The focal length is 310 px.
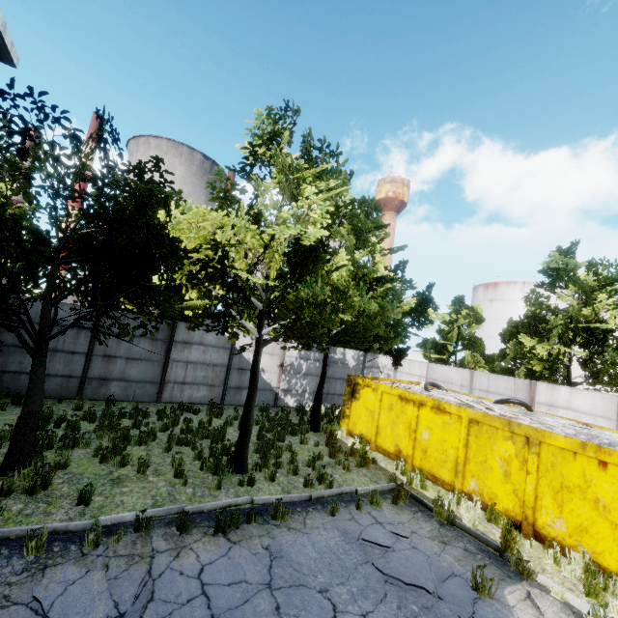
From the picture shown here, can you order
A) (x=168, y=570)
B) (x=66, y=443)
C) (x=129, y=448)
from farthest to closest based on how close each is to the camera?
(x=129, y=448) → (x=66, y=443) → (x=168, y=570)

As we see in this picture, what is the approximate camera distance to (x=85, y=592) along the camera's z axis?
13.6 ft

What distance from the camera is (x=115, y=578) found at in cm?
446

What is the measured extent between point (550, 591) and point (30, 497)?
998 cm

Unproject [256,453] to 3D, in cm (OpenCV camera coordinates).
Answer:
(-166, 457, 977)

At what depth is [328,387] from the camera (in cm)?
1853

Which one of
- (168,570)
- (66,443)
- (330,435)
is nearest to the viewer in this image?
(168,570)

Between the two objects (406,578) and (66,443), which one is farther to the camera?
(66,443)

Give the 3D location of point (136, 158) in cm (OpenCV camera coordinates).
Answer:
(-4037, -3517, 7238)

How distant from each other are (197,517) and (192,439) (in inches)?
138

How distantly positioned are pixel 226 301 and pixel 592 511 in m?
9.27

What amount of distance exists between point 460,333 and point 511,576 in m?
19.6

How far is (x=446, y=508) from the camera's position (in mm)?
8305

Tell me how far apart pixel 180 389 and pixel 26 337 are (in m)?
5.97

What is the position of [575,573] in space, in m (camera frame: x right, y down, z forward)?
(5.36, 5.32, 6.22)

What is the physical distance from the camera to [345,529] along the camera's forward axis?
21.7 feet

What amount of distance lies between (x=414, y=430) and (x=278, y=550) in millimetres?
6615

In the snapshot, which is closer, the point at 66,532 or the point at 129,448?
the point at 66,532

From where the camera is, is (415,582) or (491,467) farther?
(491,467)

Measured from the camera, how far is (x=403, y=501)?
8.16 m

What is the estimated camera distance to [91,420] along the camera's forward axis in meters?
10.1

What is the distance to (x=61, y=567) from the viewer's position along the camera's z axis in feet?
14.4

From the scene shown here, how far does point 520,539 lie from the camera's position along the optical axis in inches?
279
